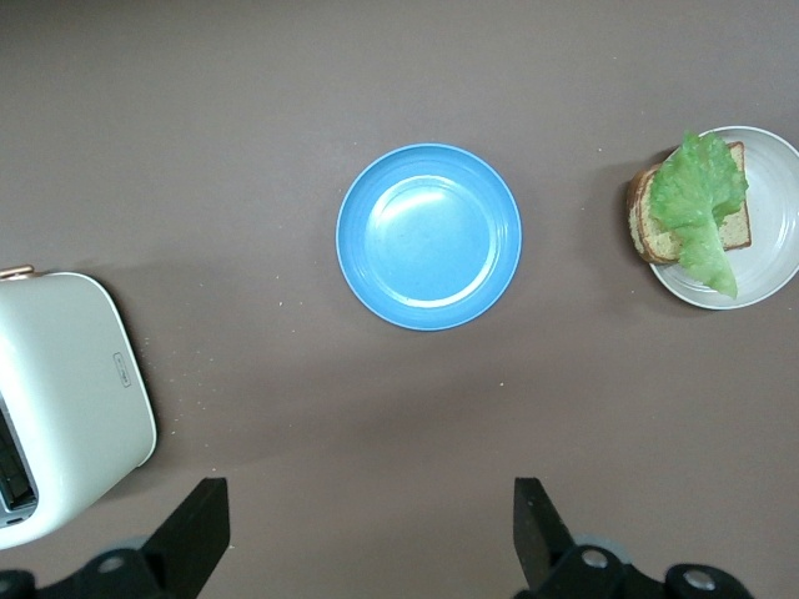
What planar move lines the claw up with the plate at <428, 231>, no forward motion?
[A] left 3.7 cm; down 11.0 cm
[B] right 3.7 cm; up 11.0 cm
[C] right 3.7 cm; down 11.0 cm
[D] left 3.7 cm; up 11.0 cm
[B] right 3.7 cm; up 11.0 cm

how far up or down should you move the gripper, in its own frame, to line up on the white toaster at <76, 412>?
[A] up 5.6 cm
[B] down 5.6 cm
[B] down 5.6 cm

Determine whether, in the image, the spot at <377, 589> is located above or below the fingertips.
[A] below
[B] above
[A] below

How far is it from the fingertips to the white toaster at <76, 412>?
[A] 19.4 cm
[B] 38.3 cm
[B] 38.3 cm

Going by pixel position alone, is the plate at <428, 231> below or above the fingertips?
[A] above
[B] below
[A] above

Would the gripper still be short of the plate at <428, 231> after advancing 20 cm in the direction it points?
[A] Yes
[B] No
[A] Yes

